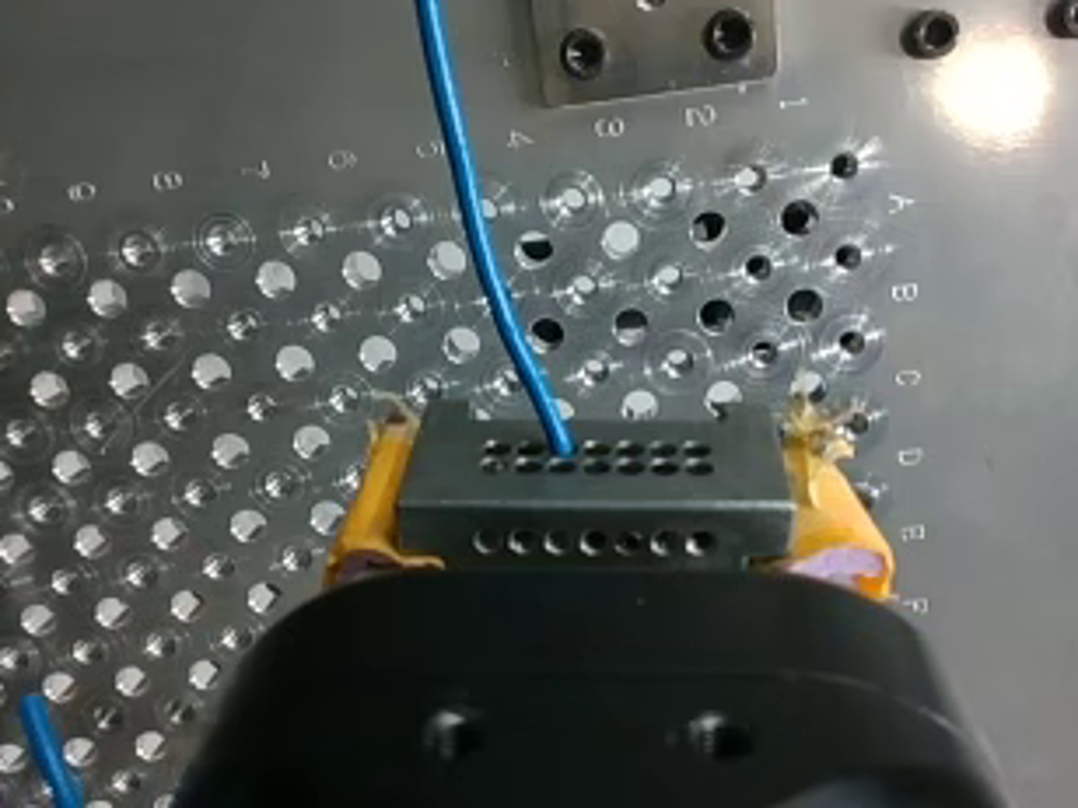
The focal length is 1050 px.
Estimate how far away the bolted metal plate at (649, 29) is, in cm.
22.1
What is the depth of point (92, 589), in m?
0.270
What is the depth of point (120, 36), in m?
0.228
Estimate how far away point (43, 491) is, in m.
0.262
